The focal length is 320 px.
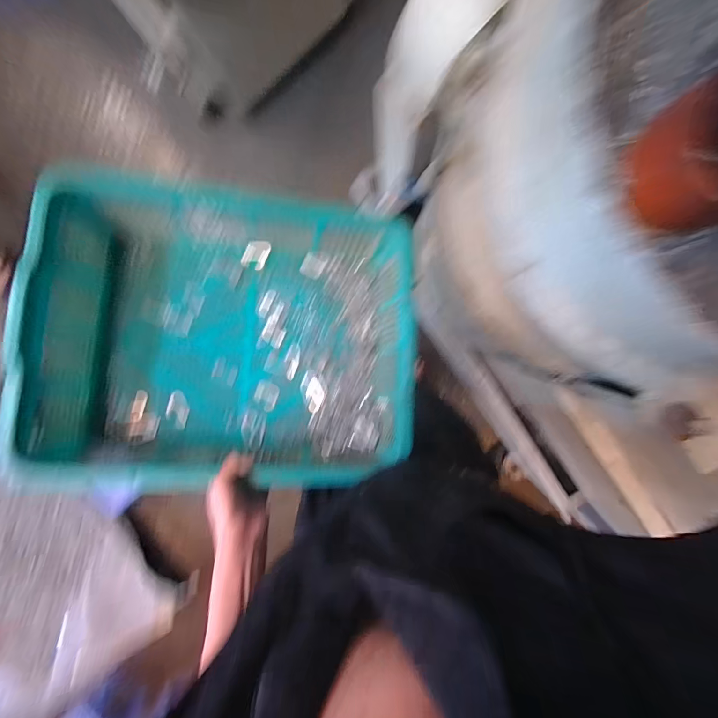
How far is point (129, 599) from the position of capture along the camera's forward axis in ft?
4.563

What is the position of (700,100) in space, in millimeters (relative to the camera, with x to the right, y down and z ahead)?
(331, -249, 316)

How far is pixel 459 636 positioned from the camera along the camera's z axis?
16.8cm

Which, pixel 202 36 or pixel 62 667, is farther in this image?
pixel 62 667

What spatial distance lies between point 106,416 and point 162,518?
48.99 inches

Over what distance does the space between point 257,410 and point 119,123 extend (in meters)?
1.590

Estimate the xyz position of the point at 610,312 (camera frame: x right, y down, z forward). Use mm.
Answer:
(257, -47, 333)

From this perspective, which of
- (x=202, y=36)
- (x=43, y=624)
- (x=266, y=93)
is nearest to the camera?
(x=202, y=36)

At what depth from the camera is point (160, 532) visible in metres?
1.436

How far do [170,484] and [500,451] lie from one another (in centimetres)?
142.9

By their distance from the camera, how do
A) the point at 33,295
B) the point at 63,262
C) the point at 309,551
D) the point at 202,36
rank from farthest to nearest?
the point at 202,36 > the point at 63,262 > the point at 33,295 > the point at 309,551

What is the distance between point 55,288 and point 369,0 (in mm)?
1394

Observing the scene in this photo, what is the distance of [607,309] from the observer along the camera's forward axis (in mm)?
332

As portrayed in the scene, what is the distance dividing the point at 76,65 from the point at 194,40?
0.802 meters

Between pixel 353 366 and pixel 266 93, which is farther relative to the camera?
pixel 266 93

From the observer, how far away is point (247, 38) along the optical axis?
115.1 centimetres

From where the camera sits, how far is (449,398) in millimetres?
1261

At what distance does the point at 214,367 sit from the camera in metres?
0.510

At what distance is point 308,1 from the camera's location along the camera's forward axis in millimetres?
1111

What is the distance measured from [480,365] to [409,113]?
645 mm

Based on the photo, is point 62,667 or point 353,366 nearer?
point 353,366

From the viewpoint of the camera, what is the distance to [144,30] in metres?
1.035

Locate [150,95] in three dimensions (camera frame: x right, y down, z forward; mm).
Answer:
(-876, -1106, 1358)
